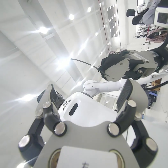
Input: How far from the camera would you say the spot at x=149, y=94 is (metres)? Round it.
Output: 3.9
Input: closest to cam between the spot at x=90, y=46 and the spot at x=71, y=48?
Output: spot at x=71, y=48
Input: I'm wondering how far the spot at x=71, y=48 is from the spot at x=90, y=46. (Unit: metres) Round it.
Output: 1.8
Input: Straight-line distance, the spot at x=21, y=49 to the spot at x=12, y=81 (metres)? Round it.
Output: 1.7
